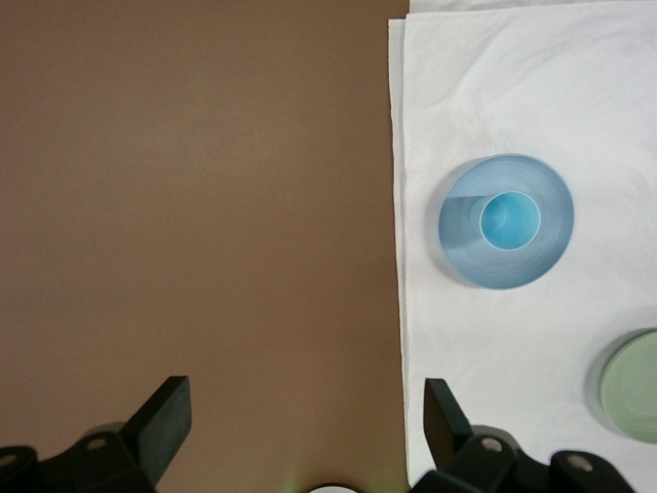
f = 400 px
Input: Dragging the cup at pixel x=510, y=220 to the left in the image: toward the centre or away from the centre?
Output: toward the centre
Input: With a single light equally far from each, which of the cup at pixel x=510, y=220 or the plate at pixel x=462, y=241 would shade a tinier patch of the surface behind it?
Output: the cup
